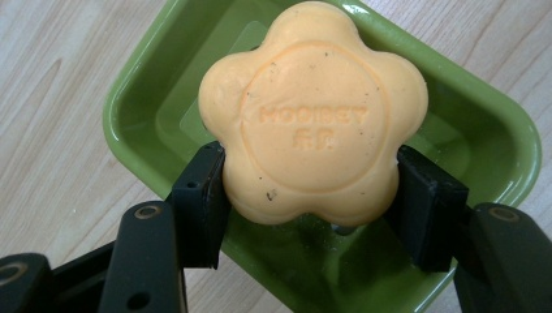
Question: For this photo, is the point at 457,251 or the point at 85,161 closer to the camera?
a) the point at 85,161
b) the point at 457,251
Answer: b)

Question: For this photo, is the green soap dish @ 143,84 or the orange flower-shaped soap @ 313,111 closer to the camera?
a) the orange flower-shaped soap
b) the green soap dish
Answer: a)

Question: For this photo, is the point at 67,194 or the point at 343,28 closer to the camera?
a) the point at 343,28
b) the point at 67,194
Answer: a)

